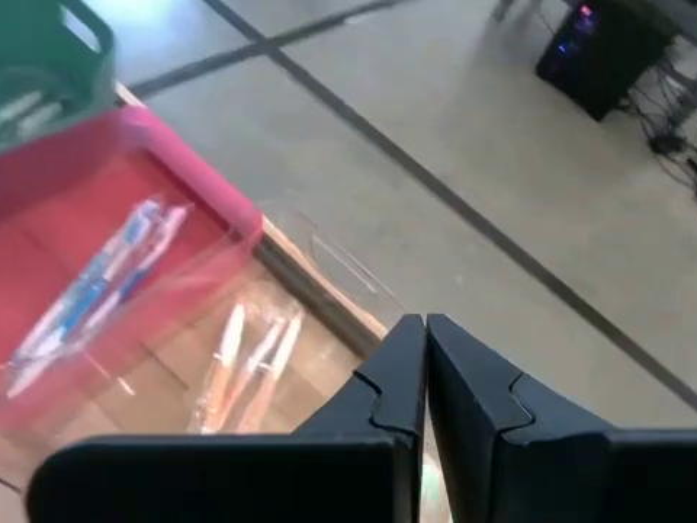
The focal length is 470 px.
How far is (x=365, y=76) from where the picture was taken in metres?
2.061

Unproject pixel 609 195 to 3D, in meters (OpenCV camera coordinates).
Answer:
(1.174, -0.298, 2.031)

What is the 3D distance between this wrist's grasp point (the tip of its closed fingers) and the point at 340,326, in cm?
35.2

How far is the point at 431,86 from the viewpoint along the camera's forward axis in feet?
7.024

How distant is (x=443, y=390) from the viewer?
8.8 cm

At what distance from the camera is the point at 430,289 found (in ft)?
5.076

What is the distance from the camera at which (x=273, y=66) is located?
195.7cm

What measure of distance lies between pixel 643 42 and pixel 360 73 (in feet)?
4.214

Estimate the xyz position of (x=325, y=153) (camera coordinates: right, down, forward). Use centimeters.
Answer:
(-8.0, -40.1, 176.7)

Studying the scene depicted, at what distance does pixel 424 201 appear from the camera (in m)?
1.750

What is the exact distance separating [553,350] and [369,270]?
0.670 m

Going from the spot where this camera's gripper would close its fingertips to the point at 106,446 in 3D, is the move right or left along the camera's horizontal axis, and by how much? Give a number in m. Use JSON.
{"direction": "left", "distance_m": 0.037}

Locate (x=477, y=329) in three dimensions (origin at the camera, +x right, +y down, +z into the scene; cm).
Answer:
(41.7, 21.8, 150.5)

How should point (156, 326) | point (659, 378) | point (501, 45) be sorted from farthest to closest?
point (501, 45), point (659, 378), point (156, 326)

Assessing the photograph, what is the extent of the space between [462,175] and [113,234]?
160.3cm

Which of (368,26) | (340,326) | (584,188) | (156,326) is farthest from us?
(368,26)

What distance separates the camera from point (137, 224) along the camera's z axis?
1.471 ft

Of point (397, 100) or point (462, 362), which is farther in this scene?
point (397, 100)

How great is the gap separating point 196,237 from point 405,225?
1246 mm

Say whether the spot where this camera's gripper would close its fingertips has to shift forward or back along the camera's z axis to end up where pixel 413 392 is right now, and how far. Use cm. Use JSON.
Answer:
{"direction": "back", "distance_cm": 3.9}

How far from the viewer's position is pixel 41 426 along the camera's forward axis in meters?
0.370

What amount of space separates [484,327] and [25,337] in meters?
1.322

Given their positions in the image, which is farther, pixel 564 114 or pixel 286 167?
pixel 564 114

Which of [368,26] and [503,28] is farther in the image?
[503,28]

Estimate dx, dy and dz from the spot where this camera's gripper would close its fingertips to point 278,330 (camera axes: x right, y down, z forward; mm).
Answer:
(-83, 45, 330)

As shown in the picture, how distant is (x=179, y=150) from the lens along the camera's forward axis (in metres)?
0.478

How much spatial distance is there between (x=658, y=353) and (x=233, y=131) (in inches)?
67.90
